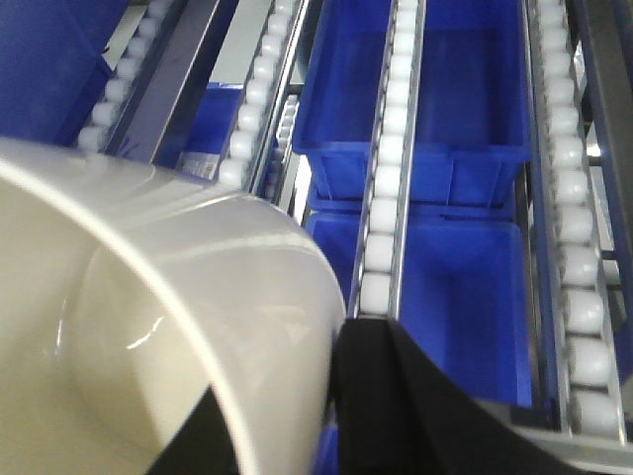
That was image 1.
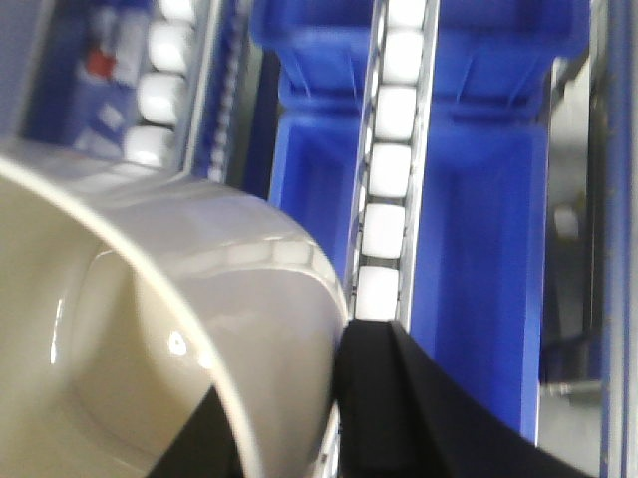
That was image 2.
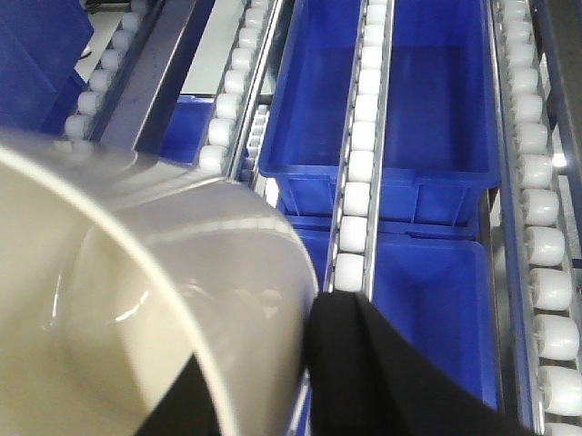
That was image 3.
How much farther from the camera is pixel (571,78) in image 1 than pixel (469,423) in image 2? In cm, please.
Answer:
40
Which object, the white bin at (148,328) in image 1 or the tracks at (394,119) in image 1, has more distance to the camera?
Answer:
tracks
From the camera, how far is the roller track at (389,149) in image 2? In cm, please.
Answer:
29
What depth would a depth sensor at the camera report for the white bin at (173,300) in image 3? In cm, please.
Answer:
7
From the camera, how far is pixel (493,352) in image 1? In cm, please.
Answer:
80
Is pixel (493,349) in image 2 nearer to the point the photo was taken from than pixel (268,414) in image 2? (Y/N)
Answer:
N
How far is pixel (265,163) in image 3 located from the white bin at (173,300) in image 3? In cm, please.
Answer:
65
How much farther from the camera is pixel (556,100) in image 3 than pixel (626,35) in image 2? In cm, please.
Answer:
10
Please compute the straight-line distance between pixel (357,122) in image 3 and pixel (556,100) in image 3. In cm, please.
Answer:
20
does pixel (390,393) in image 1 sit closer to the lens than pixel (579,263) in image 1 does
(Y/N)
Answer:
Y
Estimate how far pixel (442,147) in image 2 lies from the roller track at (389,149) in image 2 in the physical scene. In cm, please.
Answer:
43
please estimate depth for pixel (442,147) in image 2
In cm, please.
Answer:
70
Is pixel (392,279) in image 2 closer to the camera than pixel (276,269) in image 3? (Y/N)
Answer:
N
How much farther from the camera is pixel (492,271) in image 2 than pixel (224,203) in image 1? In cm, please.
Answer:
61
